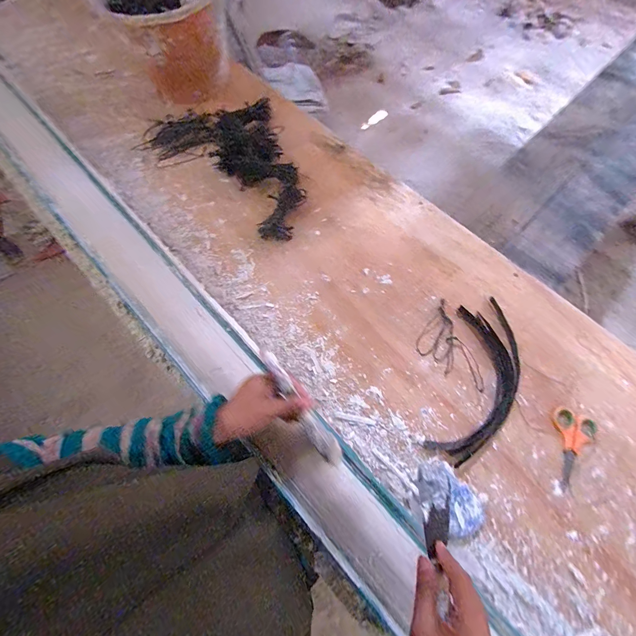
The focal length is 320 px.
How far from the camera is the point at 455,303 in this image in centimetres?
59.0

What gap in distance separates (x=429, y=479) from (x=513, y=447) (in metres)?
0.24

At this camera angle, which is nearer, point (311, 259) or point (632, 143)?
point (311, 259)

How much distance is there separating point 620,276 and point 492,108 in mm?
1169

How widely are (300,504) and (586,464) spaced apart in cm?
43.9

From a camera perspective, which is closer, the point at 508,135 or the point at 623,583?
the point at 623,583

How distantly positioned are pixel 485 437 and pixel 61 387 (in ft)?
5.47

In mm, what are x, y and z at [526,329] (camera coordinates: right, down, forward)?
(376, 21, 586)

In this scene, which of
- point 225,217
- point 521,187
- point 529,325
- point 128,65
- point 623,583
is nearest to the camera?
point 623,583

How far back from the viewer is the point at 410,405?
1.733ft

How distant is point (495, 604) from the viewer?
42.1 centimetres

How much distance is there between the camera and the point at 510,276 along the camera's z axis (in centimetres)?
60.5

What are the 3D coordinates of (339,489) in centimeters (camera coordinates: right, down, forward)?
(2.8, 23.0, 43.5)

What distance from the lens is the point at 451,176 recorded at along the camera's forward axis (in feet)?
5.65

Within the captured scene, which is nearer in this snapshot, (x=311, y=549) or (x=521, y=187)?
(x=311, y=549)

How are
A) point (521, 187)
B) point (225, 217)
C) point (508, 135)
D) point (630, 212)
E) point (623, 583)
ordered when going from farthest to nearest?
1. point (508, 135)
2. point (630, 212)
3. point (521, 187)
4. point (225, 217)
5. point (623, 583)

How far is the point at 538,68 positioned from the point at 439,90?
0.63m

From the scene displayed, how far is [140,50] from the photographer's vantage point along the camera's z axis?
67.3 centimetres

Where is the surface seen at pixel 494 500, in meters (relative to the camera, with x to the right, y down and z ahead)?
(0.260, 0.269, 0.480)

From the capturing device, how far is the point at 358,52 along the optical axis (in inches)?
81.52

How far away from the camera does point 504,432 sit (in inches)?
20.26

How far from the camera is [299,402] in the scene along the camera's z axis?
1.295ft

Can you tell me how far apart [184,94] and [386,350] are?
77.1 centimetres
